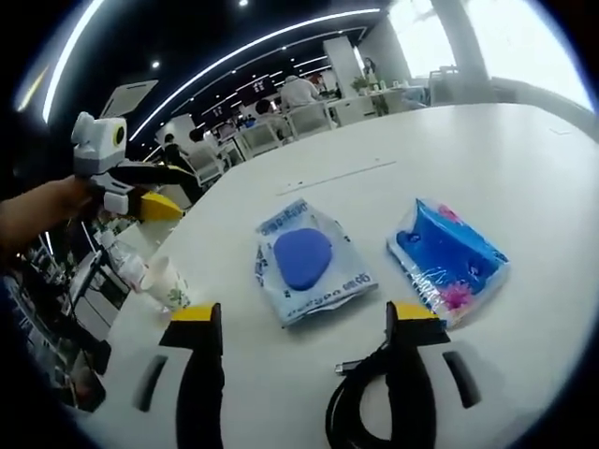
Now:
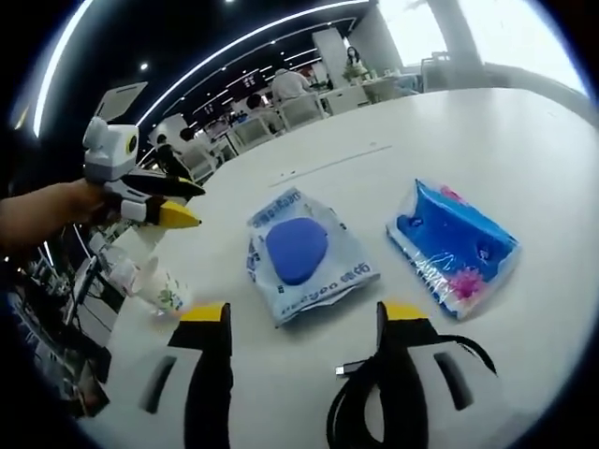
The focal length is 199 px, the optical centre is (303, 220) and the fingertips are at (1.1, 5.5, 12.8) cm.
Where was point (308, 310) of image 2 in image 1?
[313, 314]
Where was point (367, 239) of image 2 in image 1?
[368, 252]
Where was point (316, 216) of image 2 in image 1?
[322, 228]
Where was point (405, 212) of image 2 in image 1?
[405, 229]
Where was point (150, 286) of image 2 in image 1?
[160, 284]
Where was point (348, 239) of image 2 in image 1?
[351, 251]
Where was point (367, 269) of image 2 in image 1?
[367, 279]
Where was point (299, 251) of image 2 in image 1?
[304, 259]
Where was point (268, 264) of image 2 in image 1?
[275, 270]
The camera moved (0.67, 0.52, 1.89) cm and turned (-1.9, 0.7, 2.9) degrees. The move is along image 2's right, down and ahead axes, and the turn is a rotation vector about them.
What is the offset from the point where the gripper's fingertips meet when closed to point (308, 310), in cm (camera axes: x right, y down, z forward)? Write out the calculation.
Match in image 1: (313, 314)
Lens distortion: small
Corrected for the turn = (313, 314) rotated by (1.9, -0.7, -2.9) degrees = (315, 305)
Parallax in x = 315 − 308 = 7 px, too small to triangulate
Depth ≈ 17.7 cm
Right of the camera ≈ 0.6 cm
Down from the camera ≈ 8.7 cm
From the fingertips = (right, down, depth) − fingertips = (0.6, 8.7, 17.7) − (1.1, 5.5, 12.8) = (-0.5, 3.2, 4.9) cm
Is that point where the fingertips would close? no
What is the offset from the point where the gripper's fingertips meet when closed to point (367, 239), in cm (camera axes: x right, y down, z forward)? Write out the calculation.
Match in image 1: (368, 252)
Lens distortion: small
Corrected for the turn = (368, 252) rotated by (1.9, -0.7, -2.9) degrees = (366, 242)
Parallax in y = 242 − 239 = 3 px, too small to triangulate
Depth ≈ 21.7 cm
Right of the camera ≈ 7.3 cm
Down from the camera ≈ 2.2 cm
From the fingertips = (right, down, depth) − fingertips = (7.3, 2.2, 21.7) − (1.1, 5.5, 12.8) = (6.2, -3.3, 8.9) cm
Is that point where the fingertips would close? no
